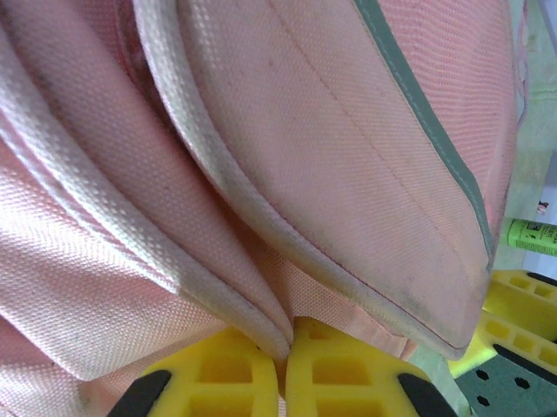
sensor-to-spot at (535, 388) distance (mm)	156
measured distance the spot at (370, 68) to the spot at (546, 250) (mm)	615
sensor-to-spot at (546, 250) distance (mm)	535
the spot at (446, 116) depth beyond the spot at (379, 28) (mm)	34
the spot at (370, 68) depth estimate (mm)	81
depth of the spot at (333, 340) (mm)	76
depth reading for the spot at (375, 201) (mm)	89
